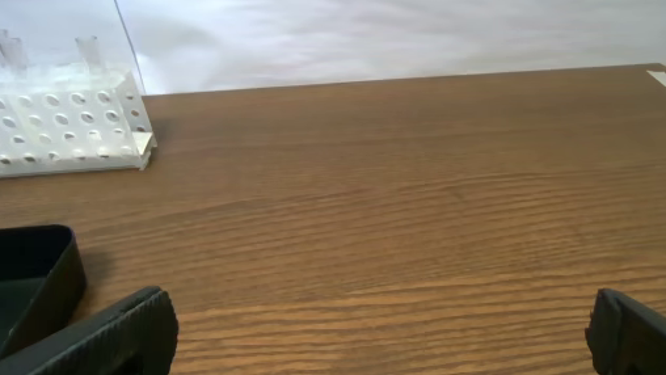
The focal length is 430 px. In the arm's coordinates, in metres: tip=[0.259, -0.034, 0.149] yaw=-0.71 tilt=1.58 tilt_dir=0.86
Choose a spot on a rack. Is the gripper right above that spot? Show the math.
Rack: at (49, 133)
Spot straight below the gripper: below the picture
Error right in the picture ≈ -0.325 m
Error up in the picture ≈ 0.264 m
Picture right, in the arm's axes = (cos(yaw), sin(yaw)) = (cos(-0.71), sin(-0.71)) = (0.758, -0.652)
Picture up, in the arm's axes = (-sin(yaw), cos(yaw)) = (0.652, 0.758)
Move = error right · picture right + error up · picture up = -0.325 · (0.758, -0.652) + 0.264 · (0.652, 0.758) = (-0.074, 0.412) m
Target = tip + move = (0.259, -0.034) + (-0.074, 0.412) = (0.185, 0.378) m
Distance to move = √((-0.074)² + 0.412²) = 0.419 m
Lined up (within 0.02 m)? 0.419 ≥ 0.02, so no
